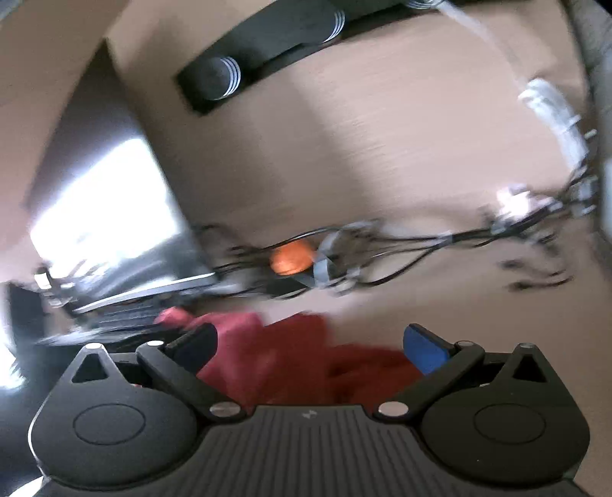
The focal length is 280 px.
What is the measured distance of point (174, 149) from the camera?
40.1 cm

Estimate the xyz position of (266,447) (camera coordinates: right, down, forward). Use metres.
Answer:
(-0.009, 0.037, 0.049)

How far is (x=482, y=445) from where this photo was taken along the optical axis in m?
0.043

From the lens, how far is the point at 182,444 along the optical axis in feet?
0.153

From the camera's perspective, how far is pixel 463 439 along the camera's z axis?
0.151ft

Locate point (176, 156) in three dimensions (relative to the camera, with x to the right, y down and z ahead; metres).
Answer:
(-0.223, -0.177, 0.406)

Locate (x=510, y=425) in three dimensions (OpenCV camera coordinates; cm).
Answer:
(4.5, 3.7, 4.6)

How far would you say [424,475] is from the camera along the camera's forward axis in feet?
0.133

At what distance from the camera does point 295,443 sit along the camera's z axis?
0.165 feet

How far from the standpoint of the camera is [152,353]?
0.076m

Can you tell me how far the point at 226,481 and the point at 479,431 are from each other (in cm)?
5.3

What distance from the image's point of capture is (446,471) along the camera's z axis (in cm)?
4.0

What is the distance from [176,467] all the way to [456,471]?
0.180 feet

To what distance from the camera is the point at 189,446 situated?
0.047 meters
